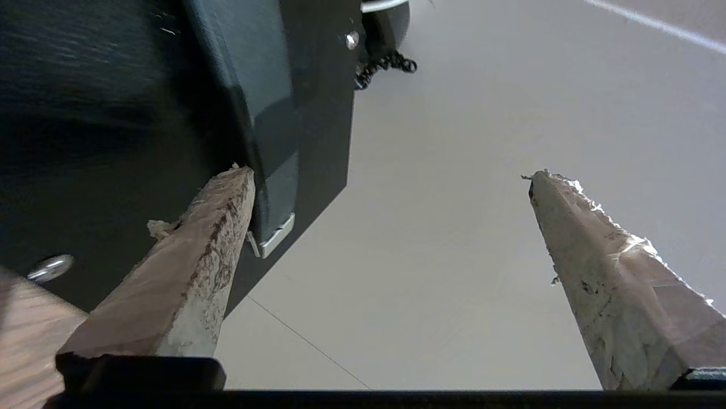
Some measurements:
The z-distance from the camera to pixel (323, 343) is 20.2 inches.
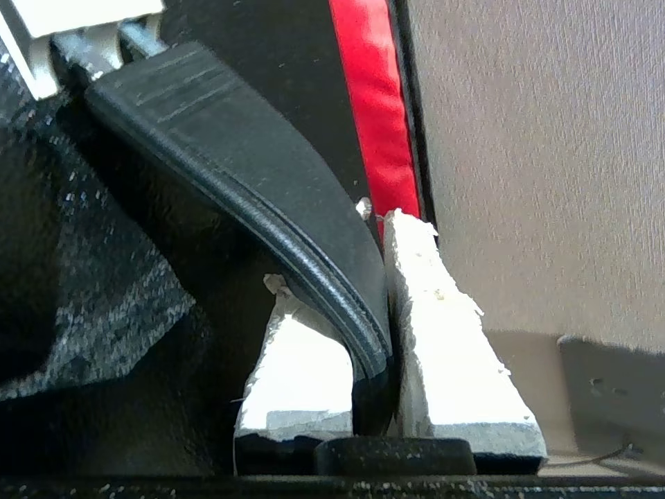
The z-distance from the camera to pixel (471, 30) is 9.5 inches.
